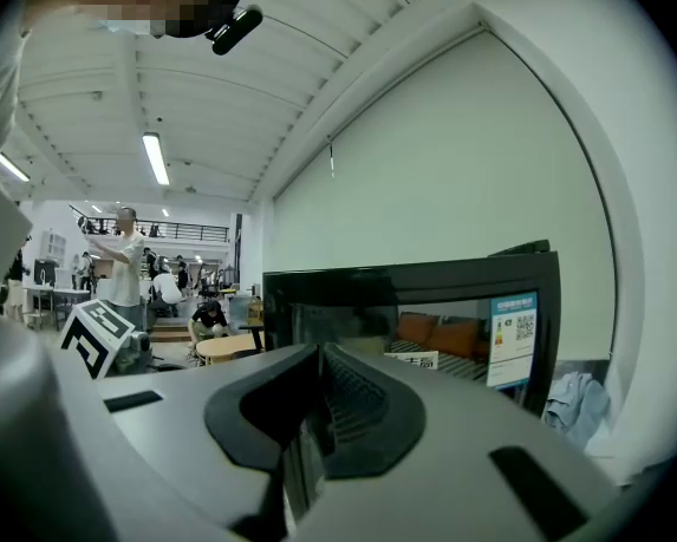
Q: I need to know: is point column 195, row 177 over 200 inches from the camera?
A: no
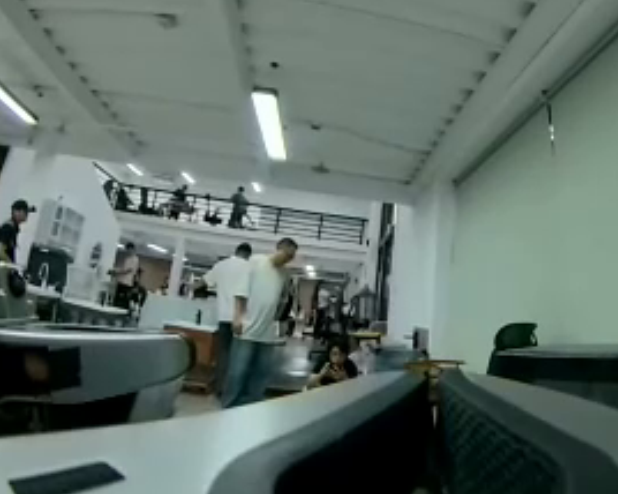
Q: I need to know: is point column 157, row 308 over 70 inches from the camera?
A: yes
